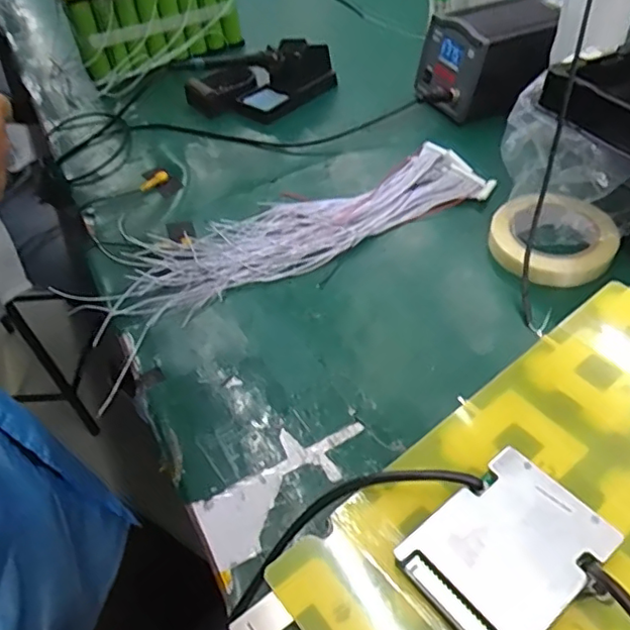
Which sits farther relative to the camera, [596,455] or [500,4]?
[500,4]

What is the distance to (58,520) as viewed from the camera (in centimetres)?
59.0

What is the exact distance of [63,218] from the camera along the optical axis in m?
0.989

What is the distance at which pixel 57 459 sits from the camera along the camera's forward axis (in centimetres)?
59.9

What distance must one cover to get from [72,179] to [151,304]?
284 mm

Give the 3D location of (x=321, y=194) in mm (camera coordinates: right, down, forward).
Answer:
(7, -141, 688)

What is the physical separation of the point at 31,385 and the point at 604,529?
1518 mm

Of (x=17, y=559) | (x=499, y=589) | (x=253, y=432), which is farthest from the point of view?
(x=17, y=559)

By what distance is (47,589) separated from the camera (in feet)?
2.062

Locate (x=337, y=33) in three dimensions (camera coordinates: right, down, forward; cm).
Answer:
(5.7, -70.9, 147.5)

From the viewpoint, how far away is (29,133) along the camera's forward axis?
116.0 centimetres

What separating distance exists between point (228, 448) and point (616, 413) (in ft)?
0.923

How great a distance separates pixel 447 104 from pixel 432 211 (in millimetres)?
191

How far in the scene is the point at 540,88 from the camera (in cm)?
58.5

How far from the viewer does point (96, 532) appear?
658 millimetres

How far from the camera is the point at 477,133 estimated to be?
2.602 ft

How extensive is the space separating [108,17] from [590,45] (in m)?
0.684

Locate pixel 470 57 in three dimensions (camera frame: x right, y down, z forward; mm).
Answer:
(190, -314, 717)

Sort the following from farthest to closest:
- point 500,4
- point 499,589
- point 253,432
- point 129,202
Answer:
point 500,4 → point 129,202 → point 253,432 → point 499,589

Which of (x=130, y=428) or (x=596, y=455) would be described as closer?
(x=596, y=455)

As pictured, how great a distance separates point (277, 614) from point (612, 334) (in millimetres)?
242

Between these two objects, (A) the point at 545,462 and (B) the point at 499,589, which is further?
(A) the point at 545,462

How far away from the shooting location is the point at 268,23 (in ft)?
4.463
